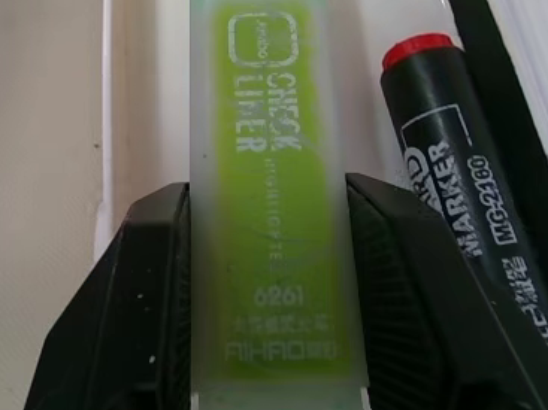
Okay, the spot at x=81, y=343 versus the spot at x=293, y=120: which one's closer to the camera?
the spot at x=81, y=343
Okay, the spot at x=206, y=30 versus the spot at x=105, y=79: which one's closer to the camera?
the spot at x=206, y=30
Okay, the spot at x=106, y=343 versus the spot at x=477, y=222: which one's closer to the camera?
the spot at x=106, y=343
Distance, the spot at x=105, y=79 to the spot at x=477, y=222? A rough figure will do.
85 millimeters
distance camera the spot at x=300, y=269
A rough figure will do.
85 millimeters
Using depth, how far is the spot at x=206, y=30 from the spot at x=106, y=343? A rough figure will do.
57 millimeters
